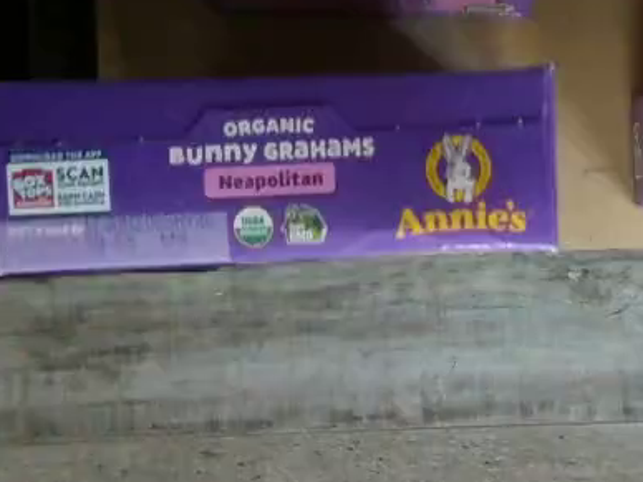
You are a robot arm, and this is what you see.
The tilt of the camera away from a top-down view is 8 deg.
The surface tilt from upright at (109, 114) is 87 deg.
